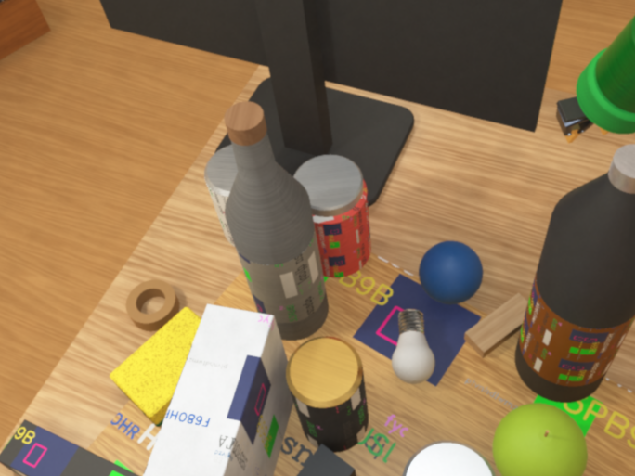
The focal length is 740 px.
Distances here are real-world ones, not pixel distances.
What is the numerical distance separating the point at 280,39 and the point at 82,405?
1.411ft

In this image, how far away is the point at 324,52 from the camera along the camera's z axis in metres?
0.803

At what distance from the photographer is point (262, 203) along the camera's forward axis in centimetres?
61.4

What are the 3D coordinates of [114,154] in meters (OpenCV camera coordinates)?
(-0.554, -0.228, 2.041)

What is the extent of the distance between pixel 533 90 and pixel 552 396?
0.978ft

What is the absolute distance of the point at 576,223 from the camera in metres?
0.532

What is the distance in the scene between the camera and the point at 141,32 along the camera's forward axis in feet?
2.988

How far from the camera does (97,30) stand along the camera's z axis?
2.351 meters

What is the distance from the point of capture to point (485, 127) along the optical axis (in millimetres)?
928

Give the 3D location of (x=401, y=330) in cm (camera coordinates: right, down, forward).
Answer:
(8.5, 9.4, 75.4)

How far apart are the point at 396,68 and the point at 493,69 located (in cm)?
10.5

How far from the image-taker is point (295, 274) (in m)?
0.685

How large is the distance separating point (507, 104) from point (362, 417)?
344 millimetres

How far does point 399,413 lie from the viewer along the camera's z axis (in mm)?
730

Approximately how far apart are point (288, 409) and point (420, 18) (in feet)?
1.313

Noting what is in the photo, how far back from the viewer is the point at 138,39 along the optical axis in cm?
230.6

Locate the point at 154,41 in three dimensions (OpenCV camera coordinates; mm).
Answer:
(-501, -606, 2294)
